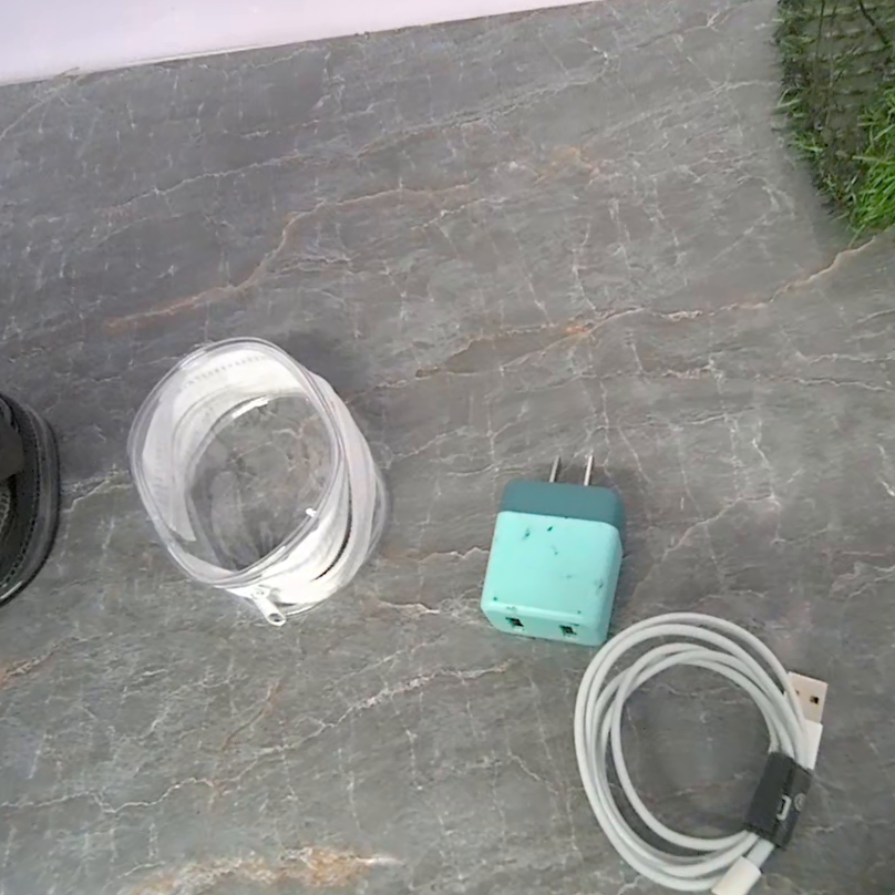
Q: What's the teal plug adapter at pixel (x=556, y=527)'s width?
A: Around 1.7 inches.
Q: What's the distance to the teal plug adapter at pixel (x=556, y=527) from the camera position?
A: Around 9.7 inches.
